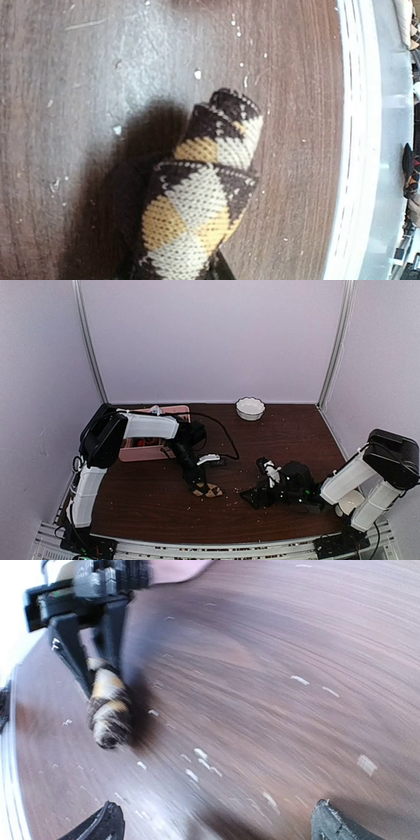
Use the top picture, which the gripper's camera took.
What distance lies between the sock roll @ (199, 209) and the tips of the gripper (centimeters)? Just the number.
3.9
